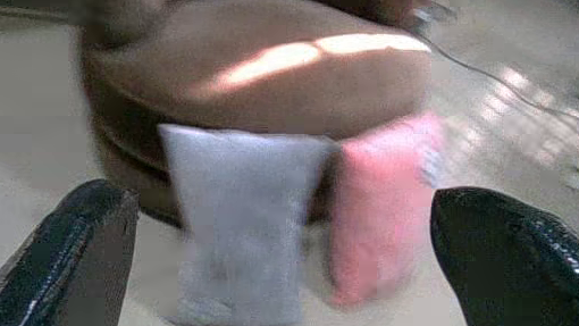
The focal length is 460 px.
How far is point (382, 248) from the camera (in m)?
0.886
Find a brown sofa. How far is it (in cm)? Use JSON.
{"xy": [261, 68], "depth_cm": 83.3}
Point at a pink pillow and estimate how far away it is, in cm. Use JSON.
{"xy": [382, 205], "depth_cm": 83.4}
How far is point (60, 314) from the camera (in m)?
0.062
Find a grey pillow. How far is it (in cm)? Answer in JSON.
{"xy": [237, 220], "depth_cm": 72.6}
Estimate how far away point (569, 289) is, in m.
0.064
